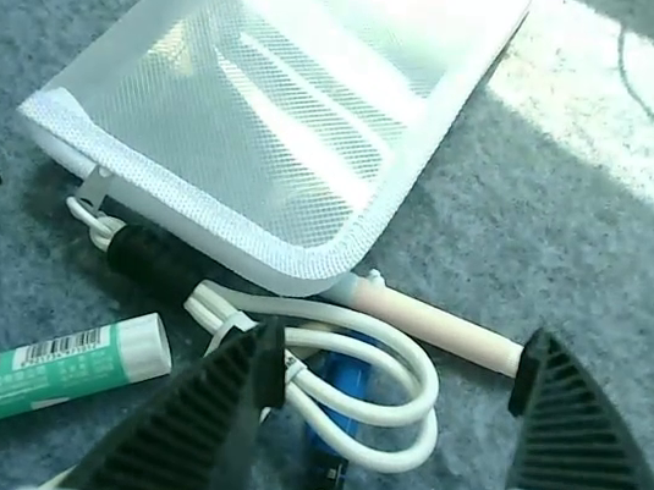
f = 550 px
Where along the depth axis is the glue stick near (42, 368), counting from the camera? -> Close to 16.0 cm.
Is it more than 10 cm from the camera to the pen near (438, 326)? -> yes
how far is it the pen near (438, 326) to the pouch near (286, 98) -> Roughly 11.0 cm in a straight line.
What's the range from the camera to the pouch near (286, 98)? -> Somewhere near 22.5 cm.
Can you tell if pixel (314, 350) is closer to the camera than pixel (400, 71)? -> yes
